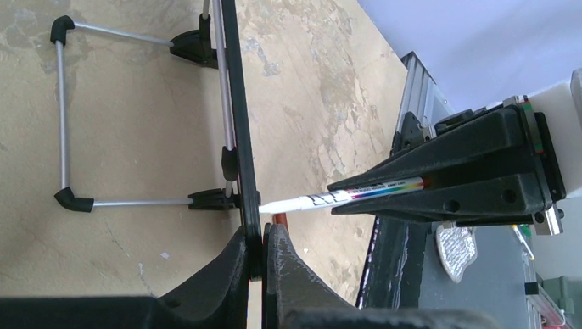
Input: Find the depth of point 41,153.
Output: 25.4 cm from the camera.
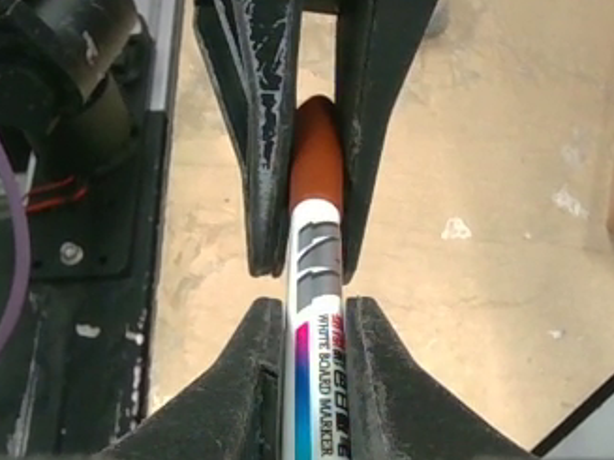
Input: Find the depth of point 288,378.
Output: 12.0 cm from the camera.
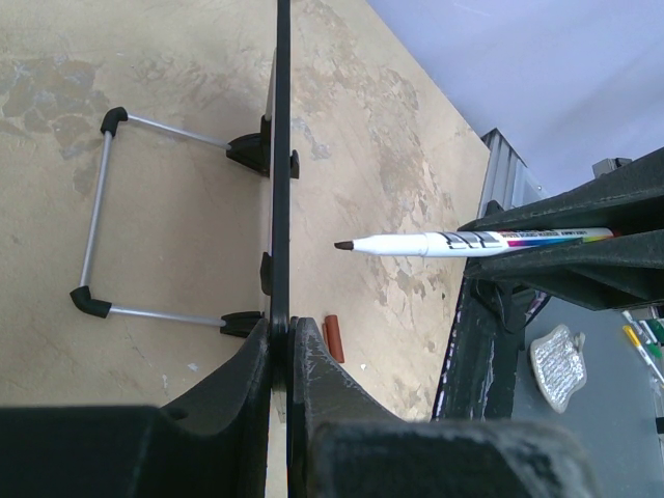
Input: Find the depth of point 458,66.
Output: 76.7 cm from the camera.
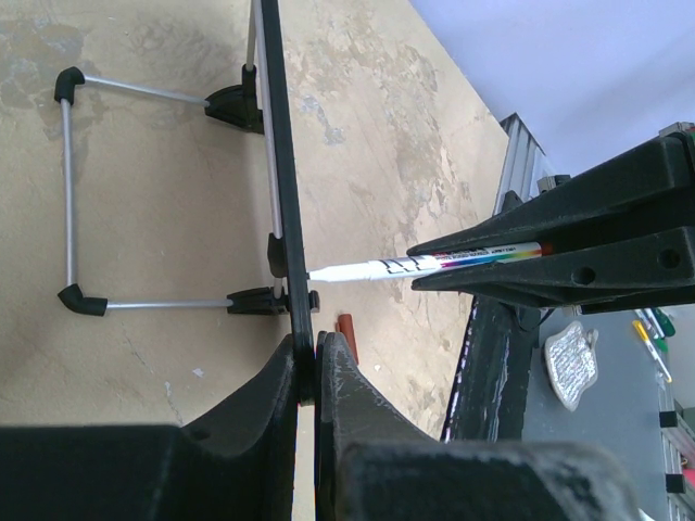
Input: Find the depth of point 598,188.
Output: 20.1 cm from the camera.
